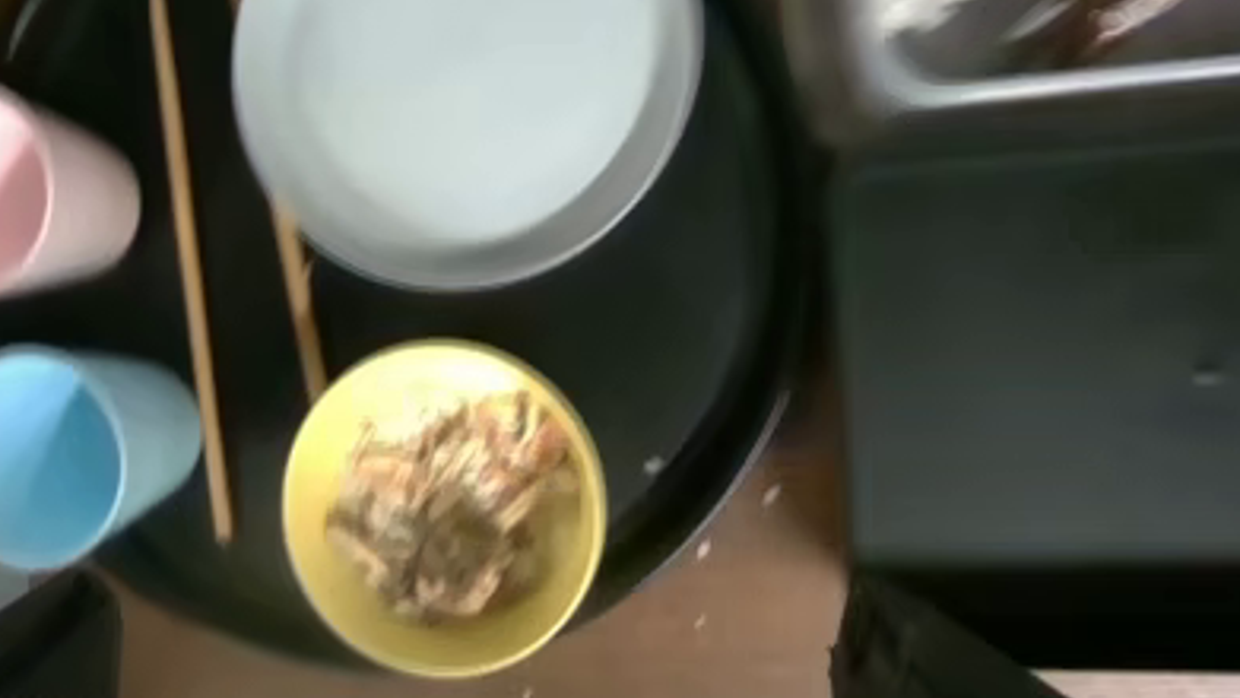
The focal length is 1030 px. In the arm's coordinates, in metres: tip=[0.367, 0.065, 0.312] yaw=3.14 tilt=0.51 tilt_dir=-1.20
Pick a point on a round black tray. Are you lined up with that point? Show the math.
Round black tray: at (658, 325)
Going straight down, the gripper lands at: (635, 376)
Error right in the image ≈ 0.009 m
Error up in the image ≈ 0.020 m
Image right, in the arm's axes = (cos(yaw), sin(yaw)) = (cos(3.14), sin(3.14)) = (-1.000, 0.002)
Image up, in the arm's axes = (-sin(yaw), cos(yaw)) = (-0.002, -1.000)
Move = error right · image right + error up · image up = 0.009 · (-1.000, 0.002) + 0.020 · (-0.002, -1.000) = (-0.009, -0.020) m
Target = tip + move = (0.367, 0.065) + (-0.009, -0.020) = (0.358, 0.045) m
Length of the move = √((-0.009)² + (-0.020)²) = 0.022 m
Lined up (within 0.02 m)? 0.022 ≥ 0.02, so no
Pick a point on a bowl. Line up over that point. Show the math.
Bowl: at (455, 648)
Going straight down, the gripper lands at: (635, 376)
Error right in the image ≈ -0.066 m
Error up in the image ≈ -0.101 m
Image right, in the arm's axes = (cos(yaw), sin(yaw)) = (cos(3.14), sin(3.14)) = (-1.000, 0.002)
Image up, in the arm's axes = (-sin(yaw), cos(yaw)) = (-0.002, -1.000)
Move = error right · image right + error up · image up = -0.066 · (-1.000, 0.002) + (-0.101) · (-0.002, -1.000) = (0.066, 0.101) m
Target = tip + move = (0.367, 0.065) + (0.066, 0.101) = (0.433, 0.166) m
Length of the move = √(0.066² + 0.101²) = 0.121 m
Lined up before the move (within 0.02 m)? 0.121 ≥ 0.02, so no
